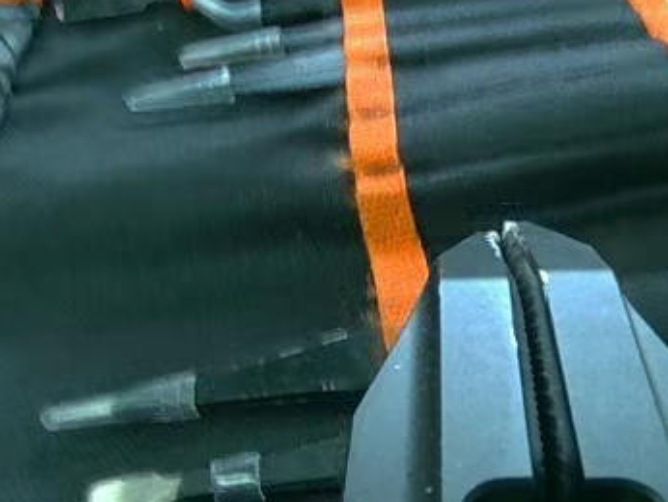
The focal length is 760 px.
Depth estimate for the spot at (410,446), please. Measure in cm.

6.5 cm

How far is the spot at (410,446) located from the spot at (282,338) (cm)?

7.6 cm

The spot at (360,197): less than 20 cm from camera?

yes

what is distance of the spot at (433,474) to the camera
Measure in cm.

6.1 cm

